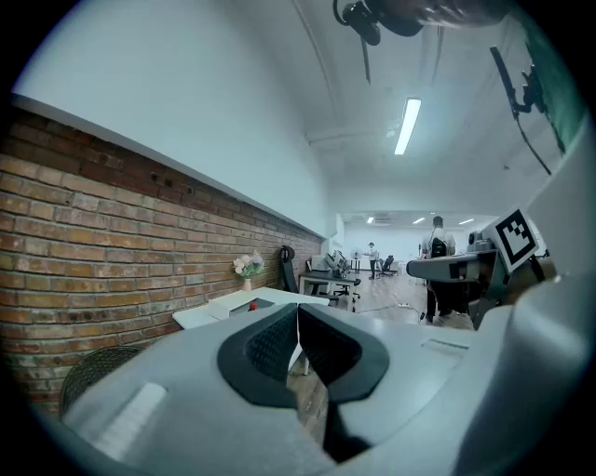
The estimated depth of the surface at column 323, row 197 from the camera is 2.88 m.
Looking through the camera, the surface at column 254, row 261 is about 0.93 m away.
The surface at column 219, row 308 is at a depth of 0.57 m.
